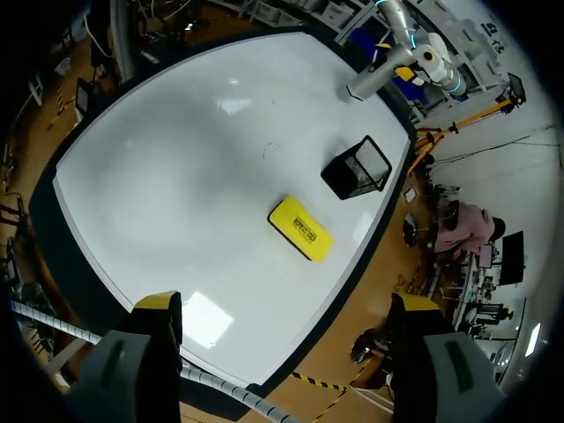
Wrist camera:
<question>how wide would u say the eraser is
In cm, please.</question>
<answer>5.4 cm</answer>
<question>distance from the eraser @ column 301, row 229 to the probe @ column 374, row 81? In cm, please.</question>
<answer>34.4 cm</answer>
